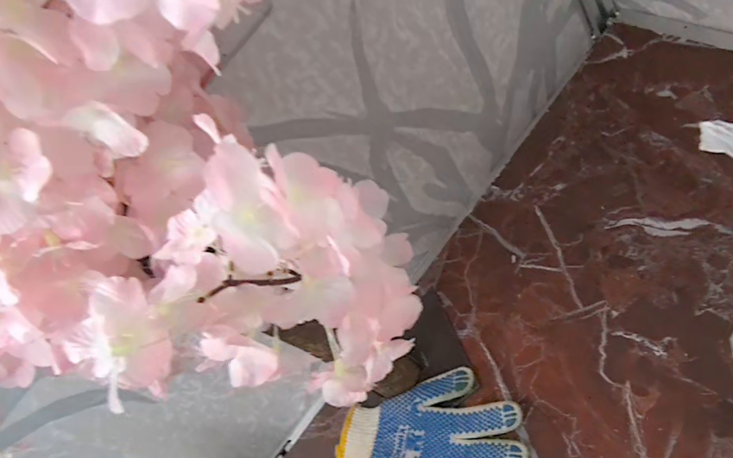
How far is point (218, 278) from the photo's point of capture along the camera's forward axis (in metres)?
0.26

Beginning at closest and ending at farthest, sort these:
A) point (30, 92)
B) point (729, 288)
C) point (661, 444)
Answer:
point (30, 92), point (661, 444), point (729, 288)

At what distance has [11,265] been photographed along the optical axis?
29.6cm

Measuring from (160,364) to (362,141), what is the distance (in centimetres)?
45.1

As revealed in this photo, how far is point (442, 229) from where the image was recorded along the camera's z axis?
77.3 centimetres

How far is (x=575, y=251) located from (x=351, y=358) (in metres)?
0.34

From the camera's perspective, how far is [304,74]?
0.64 m

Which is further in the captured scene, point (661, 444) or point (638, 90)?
point (638, 90)

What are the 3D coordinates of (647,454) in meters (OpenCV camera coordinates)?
(0.227, 0.170, 0.420)

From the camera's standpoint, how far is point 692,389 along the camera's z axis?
0.42 metres

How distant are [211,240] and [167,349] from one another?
54mm

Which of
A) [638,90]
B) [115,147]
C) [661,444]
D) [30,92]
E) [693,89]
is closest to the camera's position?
[30,92]

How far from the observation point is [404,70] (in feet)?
2.22

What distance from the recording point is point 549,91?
77.3cm

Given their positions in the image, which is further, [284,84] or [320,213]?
[284,84]

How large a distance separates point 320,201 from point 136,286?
91 mm

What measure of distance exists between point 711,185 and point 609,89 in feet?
0.60

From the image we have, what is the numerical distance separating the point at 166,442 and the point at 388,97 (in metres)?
0.45

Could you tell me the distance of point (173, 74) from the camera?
281 mm

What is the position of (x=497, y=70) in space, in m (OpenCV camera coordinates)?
(0.164, -0.176, 0.728)

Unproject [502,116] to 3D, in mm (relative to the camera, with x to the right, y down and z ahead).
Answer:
(176, -130, 752)

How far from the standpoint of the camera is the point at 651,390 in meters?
0.44

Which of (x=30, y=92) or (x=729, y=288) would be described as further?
(x=729, y=288)
